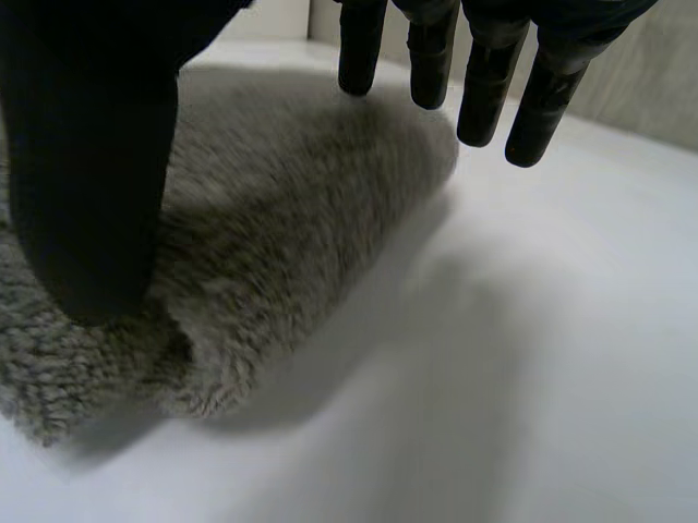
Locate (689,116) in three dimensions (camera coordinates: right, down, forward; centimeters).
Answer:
(40.8, -16.8, 50.4)

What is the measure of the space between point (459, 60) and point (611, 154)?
313 millimetres

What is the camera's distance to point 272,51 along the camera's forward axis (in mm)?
721

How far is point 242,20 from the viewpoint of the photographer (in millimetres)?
752

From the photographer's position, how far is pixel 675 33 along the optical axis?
0.489 metres

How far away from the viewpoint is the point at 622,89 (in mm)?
541

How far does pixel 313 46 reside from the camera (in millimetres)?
819

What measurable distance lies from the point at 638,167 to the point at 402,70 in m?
0.415

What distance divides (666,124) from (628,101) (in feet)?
0.172

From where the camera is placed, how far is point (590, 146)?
47.8 centimetres

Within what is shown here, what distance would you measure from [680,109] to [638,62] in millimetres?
75

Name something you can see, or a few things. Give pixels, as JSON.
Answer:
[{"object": "towel", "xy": [284, 217]}]

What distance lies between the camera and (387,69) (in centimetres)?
71.6

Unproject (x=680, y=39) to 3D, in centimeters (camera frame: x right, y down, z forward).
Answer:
(38.3, -25.0, 48.8)

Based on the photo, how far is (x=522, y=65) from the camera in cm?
61.4
